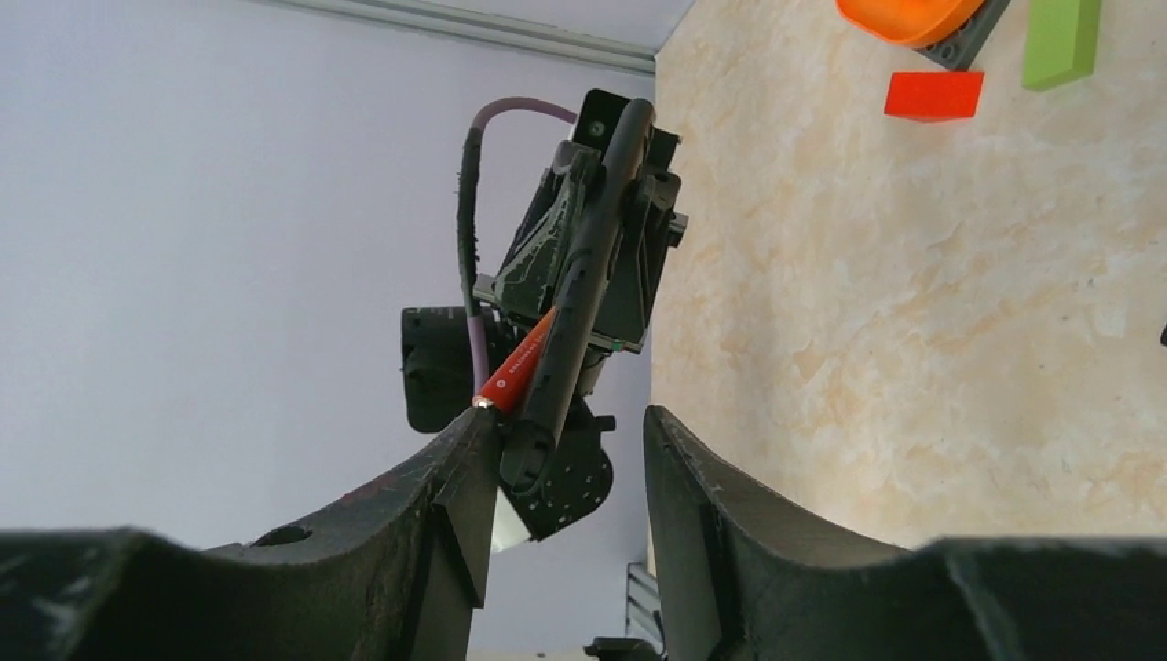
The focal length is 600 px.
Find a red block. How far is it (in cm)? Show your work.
Position in the image: (929, 95)
Edges: (933, 72), (933, 121)
Size in pixels = 121 − 72 = 49 px
Physical size ≈ 2.8 cm
Distance = focal length × physical size ÷ size in pixels = 600 × 2.8 ÷ 49 = 34.3 cm
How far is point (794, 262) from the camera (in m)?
0.50
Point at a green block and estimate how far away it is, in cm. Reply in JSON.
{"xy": [1071, 61], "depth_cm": 27.9}
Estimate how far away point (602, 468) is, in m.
0.36
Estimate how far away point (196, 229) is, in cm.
71.6
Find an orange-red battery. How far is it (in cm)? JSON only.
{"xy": [504, 391], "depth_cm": 14.9}
